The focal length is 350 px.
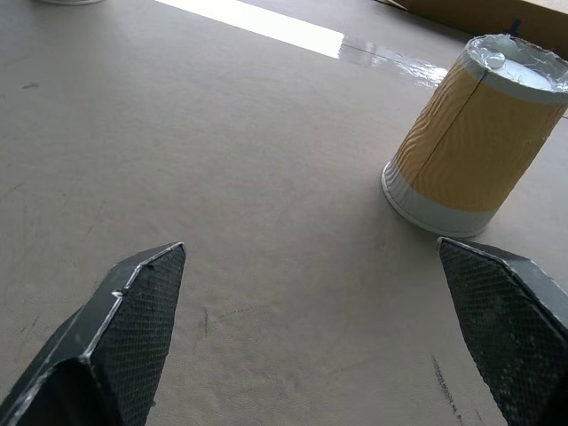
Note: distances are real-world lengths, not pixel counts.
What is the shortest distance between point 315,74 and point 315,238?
0.553 ft

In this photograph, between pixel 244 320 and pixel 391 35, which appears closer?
pixel 244 320

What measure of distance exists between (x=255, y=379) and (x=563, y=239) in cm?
19.1

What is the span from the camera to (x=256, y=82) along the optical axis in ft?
0.876

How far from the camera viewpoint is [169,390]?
12.3cm

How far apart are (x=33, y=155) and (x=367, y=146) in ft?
0.653

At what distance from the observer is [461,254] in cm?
8.9

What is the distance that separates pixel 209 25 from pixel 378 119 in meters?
0.184

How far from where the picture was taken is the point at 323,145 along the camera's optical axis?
9.00 inches

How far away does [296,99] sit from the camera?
0.259 metres

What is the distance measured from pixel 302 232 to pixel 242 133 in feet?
0.275

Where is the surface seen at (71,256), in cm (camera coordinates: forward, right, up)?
(15.2, -9.2, -1.9)

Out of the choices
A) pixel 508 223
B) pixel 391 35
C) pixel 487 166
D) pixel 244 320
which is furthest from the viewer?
pixel 391 35

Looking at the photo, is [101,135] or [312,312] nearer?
[312,312]

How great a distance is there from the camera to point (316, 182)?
0.205 meters

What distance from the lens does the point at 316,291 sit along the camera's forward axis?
0.157 m

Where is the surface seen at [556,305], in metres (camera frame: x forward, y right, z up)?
(0.062, 0.050, -0.017)

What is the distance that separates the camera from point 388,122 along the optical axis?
25.6 cm

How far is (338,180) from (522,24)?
0.329m

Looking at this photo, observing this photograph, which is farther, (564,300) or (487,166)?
(487,166)

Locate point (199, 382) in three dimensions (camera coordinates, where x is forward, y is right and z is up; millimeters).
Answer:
(126, -30, -62)

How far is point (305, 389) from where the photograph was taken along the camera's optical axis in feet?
0.423

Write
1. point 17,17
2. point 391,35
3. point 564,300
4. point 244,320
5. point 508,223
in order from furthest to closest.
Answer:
point 391,35 → point 17,17 → point 508,223 → point 244,320 → point 564,300
